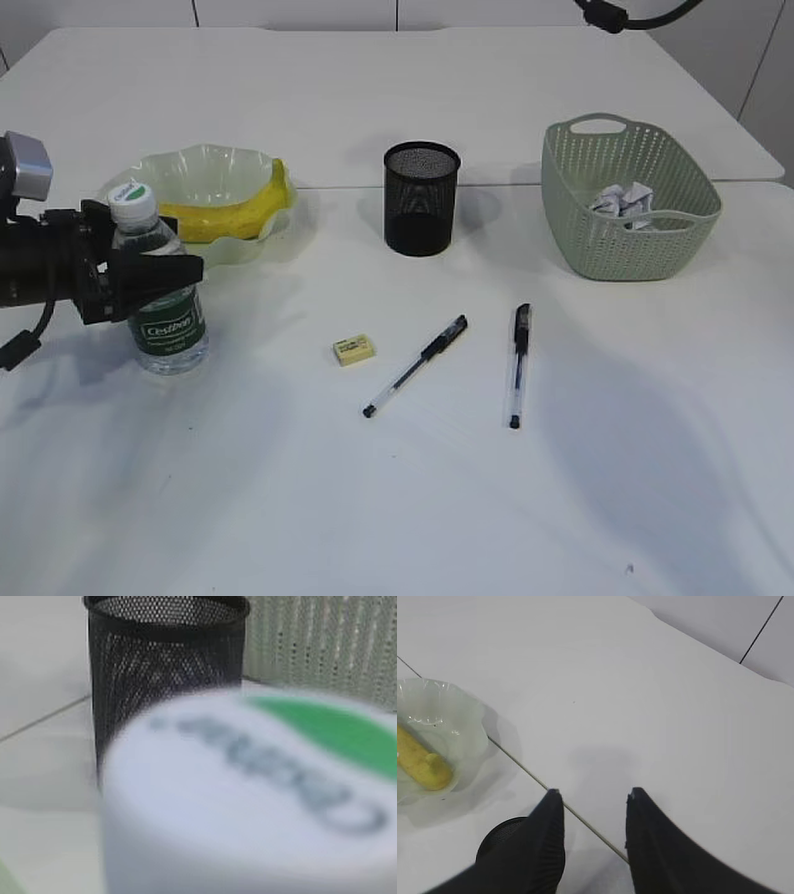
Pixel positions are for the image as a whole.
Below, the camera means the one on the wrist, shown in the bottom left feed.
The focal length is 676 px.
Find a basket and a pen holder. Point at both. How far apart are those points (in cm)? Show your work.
Basket: at (349, 603), depth ≈ 45.5 cm
Pen holder: at (163, 651), depth ≈ 31.8 cm
Gap in the image plane ≈ 12.8 cm
Depth gap = 45.5 - 31.8 = 13.7 cm
Total distance = √(gap in the image plane² + depth gap²) = √(12.8² + 13.7²) = 18.7 cm
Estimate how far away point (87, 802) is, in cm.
37.5
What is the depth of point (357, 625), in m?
0.462
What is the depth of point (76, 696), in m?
0.489
